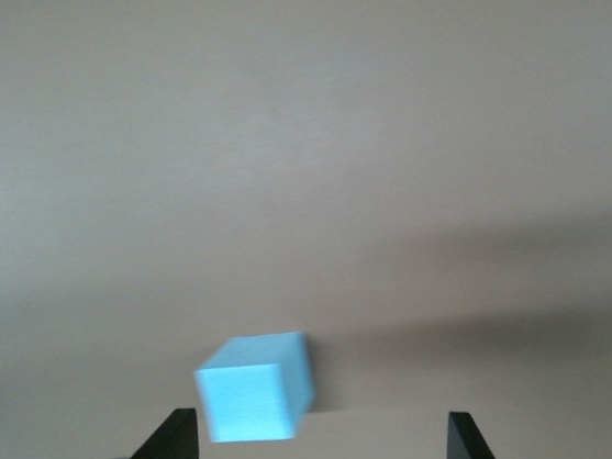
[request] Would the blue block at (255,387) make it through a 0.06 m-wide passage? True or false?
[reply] false
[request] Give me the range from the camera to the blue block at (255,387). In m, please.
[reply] 0.290 m
